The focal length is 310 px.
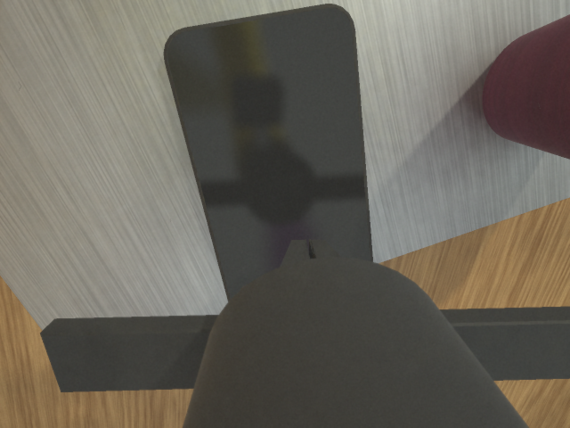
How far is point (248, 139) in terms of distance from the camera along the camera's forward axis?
13.5 centimetres

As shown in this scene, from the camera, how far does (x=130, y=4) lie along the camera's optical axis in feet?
0.401

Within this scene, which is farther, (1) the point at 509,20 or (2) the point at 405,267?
(2) the point at 405,267

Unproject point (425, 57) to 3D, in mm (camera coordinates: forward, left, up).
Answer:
(137, -62, 69)

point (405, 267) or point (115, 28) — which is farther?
point (405, 267)

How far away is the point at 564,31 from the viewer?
0.106m

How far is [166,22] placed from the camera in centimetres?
12.5

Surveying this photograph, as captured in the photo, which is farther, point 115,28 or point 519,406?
point 519,406

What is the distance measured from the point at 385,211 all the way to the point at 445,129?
0.157 ft

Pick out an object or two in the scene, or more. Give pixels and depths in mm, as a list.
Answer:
- phone (273, 135): 135 mm

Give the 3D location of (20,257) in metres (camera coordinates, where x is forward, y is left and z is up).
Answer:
(0.152, 0.129, -0.021)

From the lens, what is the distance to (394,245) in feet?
0.546

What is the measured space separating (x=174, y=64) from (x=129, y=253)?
0.301ft

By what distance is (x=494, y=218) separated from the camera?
16.6 cm

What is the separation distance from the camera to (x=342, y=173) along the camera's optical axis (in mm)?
143

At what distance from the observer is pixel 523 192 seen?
16.2 cm

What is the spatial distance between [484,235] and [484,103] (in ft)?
0.231

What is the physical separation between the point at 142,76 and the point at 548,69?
152 mm
